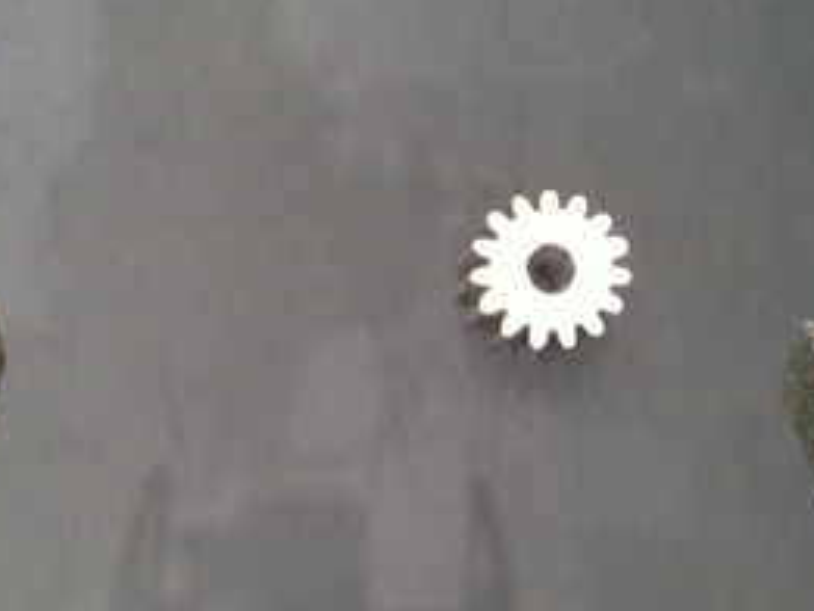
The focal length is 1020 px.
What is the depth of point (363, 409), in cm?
34.2
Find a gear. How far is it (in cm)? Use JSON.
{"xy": [541, 269], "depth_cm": 33.9}
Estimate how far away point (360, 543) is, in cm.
33.8
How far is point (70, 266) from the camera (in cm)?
34.3
